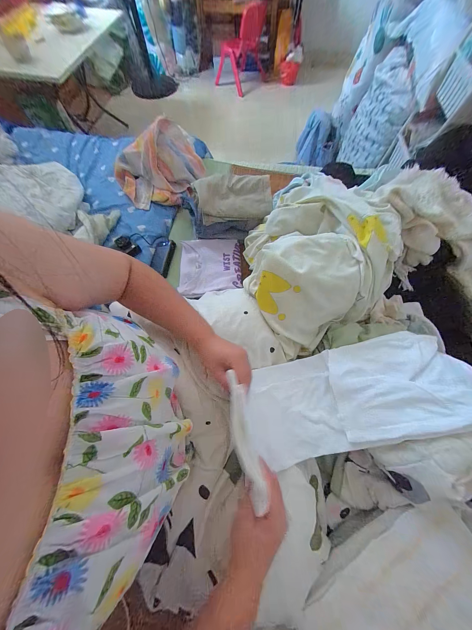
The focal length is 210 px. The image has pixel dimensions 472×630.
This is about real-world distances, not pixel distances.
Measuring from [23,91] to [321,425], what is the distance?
2.578m

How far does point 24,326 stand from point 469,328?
96.6 cm

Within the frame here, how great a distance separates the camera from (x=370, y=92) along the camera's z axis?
123.5cm

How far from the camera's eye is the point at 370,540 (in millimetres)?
365

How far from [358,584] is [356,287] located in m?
0.515

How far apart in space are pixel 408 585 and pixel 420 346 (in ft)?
1.288

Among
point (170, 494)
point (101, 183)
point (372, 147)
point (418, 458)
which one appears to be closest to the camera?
point (170, 494)

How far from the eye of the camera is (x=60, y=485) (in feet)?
0.549

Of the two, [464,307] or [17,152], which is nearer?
[464,307]

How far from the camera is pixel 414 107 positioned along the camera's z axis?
96.4cm

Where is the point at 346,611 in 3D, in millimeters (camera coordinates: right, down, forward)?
(171, 460, 319)

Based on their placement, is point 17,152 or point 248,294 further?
point 17,152

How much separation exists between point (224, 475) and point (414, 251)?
0.736m

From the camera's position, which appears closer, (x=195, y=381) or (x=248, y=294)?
(x=195, y=381)

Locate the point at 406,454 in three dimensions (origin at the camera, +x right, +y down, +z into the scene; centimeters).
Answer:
(29.2, 23.9, 35.2)

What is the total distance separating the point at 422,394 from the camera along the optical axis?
0.369 m

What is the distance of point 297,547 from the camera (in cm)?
33.4

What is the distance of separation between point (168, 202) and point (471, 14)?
134.4 centimetres

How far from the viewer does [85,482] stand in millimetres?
179

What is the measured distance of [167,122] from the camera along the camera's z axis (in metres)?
0.824

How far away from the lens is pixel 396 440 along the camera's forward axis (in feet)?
1.181

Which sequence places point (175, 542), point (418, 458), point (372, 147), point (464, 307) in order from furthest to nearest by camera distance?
1. point (372, 147)
2. point (464, 307)
3. point (418, 458)
4. point (175, 542)

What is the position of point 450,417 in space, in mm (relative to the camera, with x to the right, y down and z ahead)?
(355, 168, 340)
